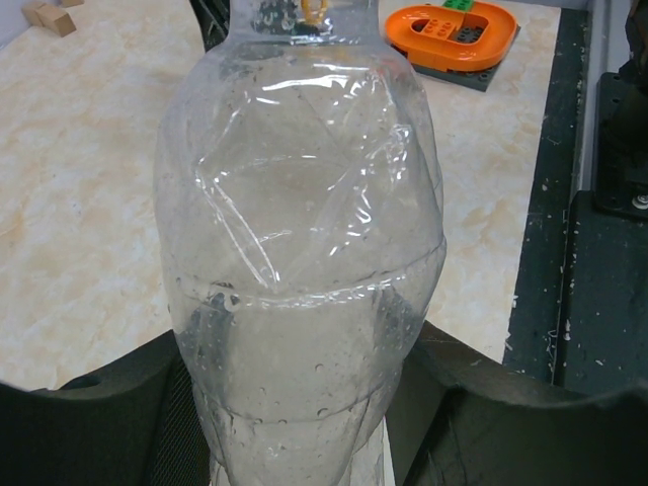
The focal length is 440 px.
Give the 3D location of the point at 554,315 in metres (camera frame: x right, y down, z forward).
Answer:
(0.184, 0.058, 0.357)

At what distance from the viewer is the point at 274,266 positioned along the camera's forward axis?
0.233ft

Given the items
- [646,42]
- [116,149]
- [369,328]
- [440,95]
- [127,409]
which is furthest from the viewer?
[440,95]

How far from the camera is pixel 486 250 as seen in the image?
379mm

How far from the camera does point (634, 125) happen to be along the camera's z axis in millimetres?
399

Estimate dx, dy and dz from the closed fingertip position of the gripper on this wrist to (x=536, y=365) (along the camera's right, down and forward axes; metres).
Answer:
(0.167, 0.073, 0.188)

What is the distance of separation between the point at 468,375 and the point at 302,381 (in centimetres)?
3.1

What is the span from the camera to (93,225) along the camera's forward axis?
1.334 ft

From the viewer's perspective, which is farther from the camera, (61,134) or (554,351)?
(61,134)

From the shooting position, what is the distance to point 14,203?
425 mm

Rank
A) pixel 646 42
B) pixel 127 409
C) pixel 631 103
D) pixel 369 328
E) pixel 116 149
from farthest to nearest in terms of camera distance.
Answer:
pixel 116 149 → pixel 631 103 → pixel 646 42 → pixel 369 328 → pixel 127 409

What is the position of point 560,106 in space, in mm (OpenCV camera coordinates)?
(259, -149, 488)

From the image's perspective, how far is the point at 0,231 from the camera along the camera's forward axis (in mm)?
406

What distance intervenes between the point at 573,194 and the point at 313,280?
41.8 centimetres

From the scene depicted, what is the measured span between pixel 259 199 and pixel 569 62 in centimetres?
58.6

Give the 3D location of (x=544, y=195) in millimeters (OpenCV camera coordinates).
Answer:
(207, -44, 420)

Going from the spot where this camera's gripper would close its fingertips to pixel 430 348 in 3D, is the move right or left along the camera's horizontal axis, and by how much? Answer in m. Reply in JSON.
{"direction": "right", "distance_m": 0.030}

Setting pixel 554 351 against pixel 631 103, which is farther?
pixel 631 103

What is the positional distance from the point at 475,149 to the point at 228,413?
16.68 inches

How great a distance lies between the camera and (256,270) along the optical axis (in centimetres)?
7.1

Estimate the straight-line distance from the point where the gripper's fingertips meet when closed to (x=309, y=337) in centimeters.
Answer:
7.7

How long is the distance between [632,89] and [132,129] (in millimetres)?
496

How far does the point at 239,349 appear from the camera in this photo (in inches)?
2.81

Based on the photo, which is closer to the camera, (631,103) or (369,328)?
(369,328)

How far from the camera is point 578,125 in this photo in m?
0.468

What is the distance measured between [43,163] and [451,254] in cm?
42.9

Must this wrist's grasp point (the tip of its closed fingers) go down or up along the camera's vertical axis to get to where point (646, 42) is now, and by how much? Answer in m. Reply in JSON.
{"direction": "up", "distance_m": 0.171}
